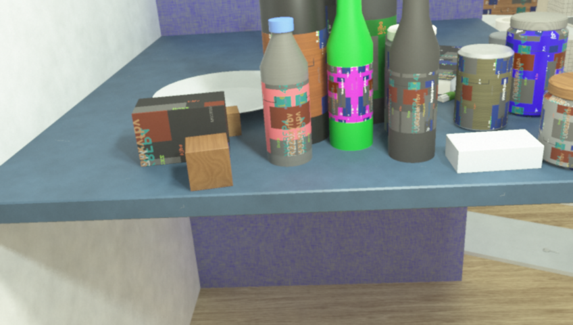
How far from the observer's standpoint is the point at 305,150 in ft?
2.334

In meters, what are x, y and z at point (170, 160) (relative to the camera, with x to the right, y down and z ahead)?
(-0.156, -0.002, 0.743)

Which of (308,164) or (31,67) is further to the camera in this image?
(31,67)

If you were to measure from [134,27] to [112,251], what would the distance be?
1.850 ft

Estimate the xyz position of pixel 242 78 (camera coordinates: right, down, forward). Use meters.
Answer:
(-0.086, -0.164, 1.074)

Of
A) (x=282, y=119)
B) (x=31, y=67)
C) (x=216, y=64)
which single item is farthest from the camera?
(x=216, y=64)

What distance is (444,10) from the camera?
5.093 ft

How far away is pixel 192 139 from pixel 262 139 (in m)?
0.151

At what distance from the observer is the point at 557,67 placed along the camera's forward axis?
30.83 inches

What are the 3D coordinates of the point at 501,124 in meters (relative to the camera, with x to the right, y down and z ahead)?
(0.301, -0.053, 0.773)

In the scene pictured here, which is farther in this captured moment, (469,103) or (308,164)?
(469,103)

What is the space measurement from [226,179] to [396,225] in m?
1.271

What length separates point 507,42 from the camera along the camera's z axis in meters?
0.808

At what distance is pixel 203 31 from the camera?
1604 millimetres

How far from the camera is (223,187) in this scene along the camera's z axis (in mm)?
669

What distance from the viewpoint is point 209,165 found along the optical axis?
0.655m

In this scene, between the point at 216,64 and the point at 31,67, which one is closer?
the point at 31,67

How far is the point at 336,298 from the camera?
73.96 inches

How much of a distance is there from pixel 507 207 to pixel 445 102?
1.636 metres

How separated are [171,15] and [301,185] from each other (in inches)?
42.96

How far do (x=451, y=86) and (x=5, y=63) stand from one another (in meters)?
0.701

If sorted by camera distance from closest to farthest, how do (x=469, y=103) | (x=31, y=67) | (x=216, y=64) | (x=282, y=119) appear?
(x=282, y=119)
(x=469, y=103)
(x=31, y=67)
(x=216, y=64)

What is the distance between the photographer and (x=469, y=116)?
2.534 feet
